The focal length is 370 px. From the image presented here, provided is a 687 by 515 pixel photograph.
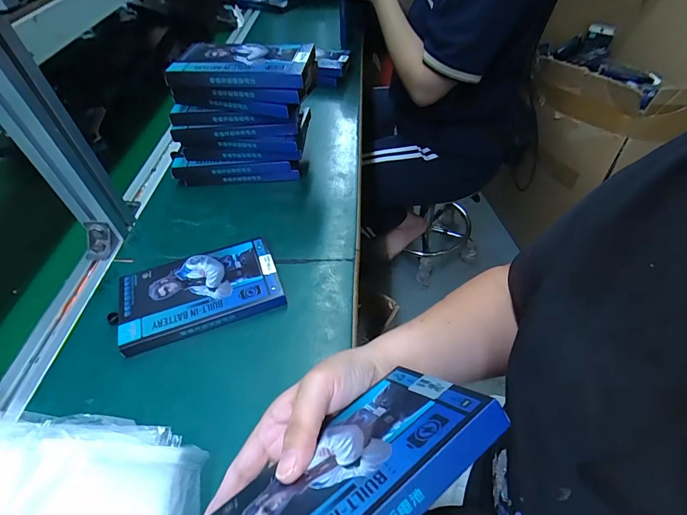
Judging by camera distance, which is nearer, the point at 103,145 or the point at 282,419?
the point at 282,419

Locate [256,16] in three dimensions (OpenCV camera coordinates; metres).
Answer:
(-0.254, -0.703, 1.085)

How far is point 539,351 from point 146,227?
18.75 inches

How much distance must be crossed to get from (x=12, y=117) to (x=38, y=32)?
903 mm

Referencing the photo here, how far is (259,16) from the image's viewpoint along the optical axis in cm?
108.9

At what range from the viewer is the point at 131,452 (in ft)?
0.959

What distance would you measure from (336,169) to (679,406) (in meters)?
0.482

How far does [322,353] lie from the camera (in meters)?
0.356

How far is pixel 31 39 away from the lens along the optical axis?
0.961 m

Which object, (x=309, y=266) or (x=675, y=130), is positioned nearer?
(x=309, y=266)

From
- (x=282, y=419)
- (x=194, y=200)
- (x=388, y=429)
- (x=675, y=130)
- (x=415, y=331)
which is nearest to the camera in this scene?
(x=388, y=429)

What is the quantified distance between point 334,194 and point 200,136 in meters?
0.196

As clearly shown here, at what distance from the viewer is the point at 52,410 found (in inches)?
12.88

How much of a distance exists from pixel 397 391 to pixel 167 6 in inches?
46.20

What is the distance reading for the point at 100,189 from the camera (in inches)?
17.01

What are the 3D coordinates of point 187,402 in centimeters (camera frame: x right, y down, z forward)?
(-14.0, 13.1, 32.9)

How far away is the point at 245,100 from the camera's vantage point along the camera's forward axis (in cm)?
45.5

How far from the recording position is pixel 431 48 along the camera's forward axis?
2.304ft

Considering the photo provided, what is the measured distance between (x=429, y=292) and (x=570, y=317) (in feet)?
3.671

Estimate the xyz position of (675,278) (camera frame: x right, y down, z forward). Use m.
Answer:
(0.141, 0.009, 0.157)

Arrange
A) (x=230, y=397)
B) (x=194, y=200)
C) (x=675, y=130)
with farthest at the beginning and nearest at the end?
(x=675, y=130)
(x=194, y=200)
(x=230, y=397)

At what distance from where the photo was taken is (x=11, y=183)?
0.604 metres

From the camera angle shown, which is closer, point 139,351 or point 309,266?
point 139,351
